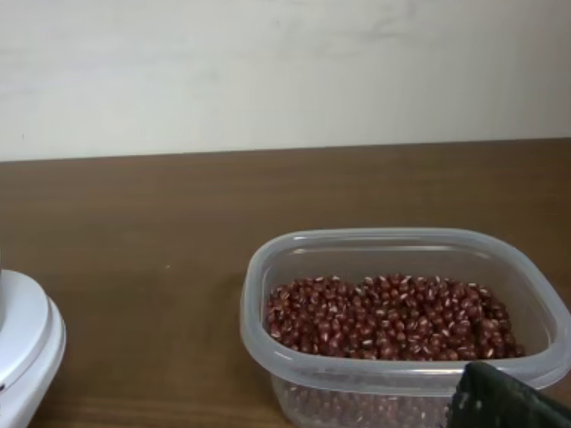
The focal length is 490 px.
Q: How much further along its pointing direction must the tool tip go to reach the level of the scale at (x=23, y=355), in mm?
A: about 155 mm
Q: Tell me the sideways offset of the scale at (x=23, y=355) relative to the end effector. I need it in mm.
A: left 124 mm
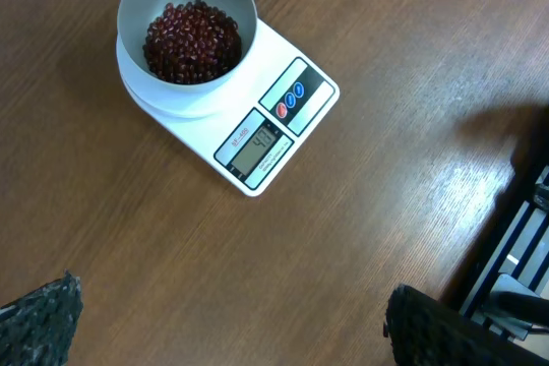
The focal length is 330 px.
Q: How much further along its pointing direction must the tool tip go to reach the level of the scale bowl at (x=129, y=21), in mm?
A: about 255 mm
Q: Tell me the sideways offset of the scale bowl relative to the end effector. I need it in mm.
A: left 98 mm
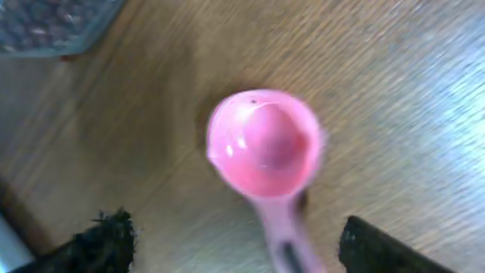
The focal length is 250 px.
Q: How much further along its pointing direction must the tool tip go to reach the level of the pink plastic scoop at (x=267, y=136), in mm?
A: about 29 mm
Q: Tell me the sideways offset of the pink plastic scoop relative to the end effector. I need it in mm.
A: right 12 mm
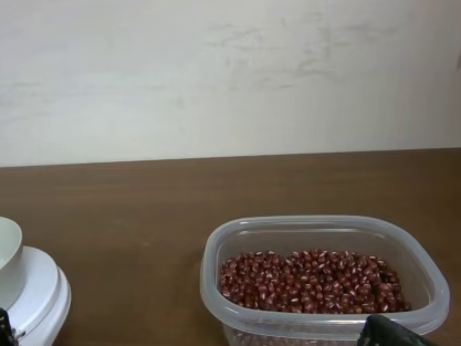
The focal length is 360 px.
Q: How much further along its pointing direction must the tool tip go to reach the level of the scale at (x=39, y=310), in mm?
A: about 154 mm
Q: Tell me the sideways offset of the scale at (x=39, y=310) relative to the end effector. I need it in mm.
A: left 123 mm
